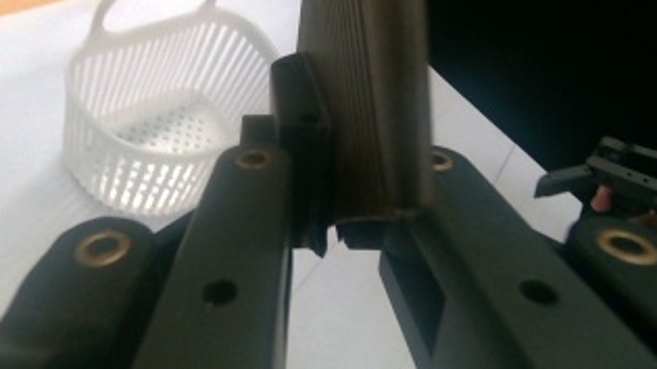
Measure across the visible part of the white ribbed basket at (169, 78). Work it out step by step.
Physical span ≈ 14.4 cm
Edges: (84, 186), (219, 8)
Span in pixels = √((219 − 84)² + (186 − 8)²) = 223 px
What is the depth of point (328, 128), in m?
0.09
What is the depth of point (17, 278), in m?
0.25
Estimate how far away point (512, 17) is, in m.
0.72
